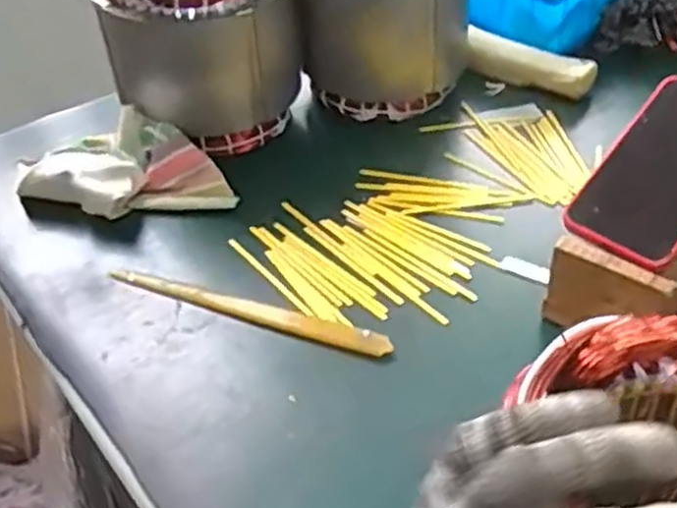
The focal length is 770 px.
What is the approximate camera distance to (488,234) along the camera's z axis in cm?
59.4

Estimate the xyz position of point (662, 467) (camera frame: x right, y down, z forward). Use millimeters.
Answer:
(84, 56, 194)

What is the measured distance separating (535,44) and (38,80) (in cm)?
105.7

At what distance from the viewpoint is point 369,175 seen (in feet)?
2.11

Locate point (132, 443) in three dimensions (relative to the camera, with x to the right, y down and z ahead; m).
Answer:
(-0.122, 0.113, 0.480)

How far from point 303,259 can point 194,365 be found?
0.380 ft

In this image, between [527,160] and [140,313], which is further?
[527,160]

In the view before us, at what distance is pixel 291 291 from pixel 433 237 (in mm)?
119

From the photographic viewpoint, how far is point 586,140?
2.297ft

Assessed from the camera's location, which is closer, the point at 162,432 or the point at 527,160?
the point at 162,432

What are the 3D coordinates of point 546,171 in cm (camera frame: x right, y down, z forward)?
(17.5, -7.0, 63.5)

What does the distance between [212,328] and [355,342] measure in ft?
0.32

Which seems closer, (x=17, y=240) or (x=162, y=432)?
(x=162, y=432)

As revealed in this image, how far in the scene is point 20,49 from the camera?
4.723 feet

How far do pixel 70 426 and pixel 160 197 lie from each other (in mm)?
325

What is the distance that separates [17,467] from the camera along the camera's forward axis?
1059mm

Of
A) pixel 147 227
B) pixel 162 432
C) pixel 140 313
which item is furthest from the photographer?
pixel 147 227

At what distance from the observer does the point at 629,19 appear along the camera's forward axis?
75.2 cm

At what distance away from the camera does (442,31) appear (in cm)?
70.1

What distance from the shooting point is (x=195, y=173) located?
62.6 cm

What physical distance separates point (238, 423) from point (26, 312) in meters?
0.18

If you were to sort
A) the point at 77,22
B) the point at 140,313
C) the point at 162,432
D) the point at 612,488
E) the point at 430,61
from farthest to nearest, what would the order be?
1. the point at 77,22
2. the point at 430,61
3. the point at 140,313
4. the point at 162,432
5. the point at 612,488

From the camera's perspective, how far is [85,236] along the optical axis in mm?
623
